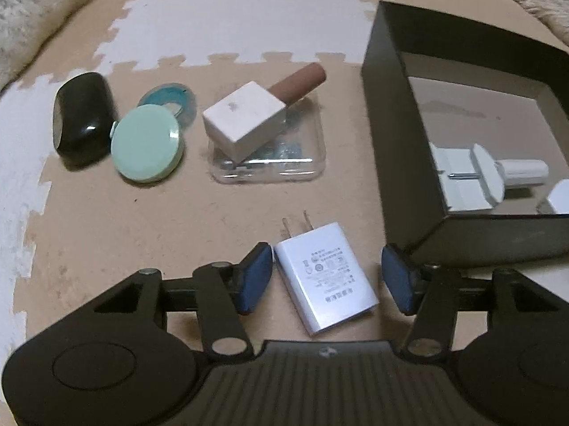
When a scanner sweeps this picture from top to bottom, does it reach the white charger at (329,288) earlier than the white block at (247,119)?
no
Which side of the photo, bottom or top, should a crop start from so that the white charger disappears before the white block at (247,119)?
bottom
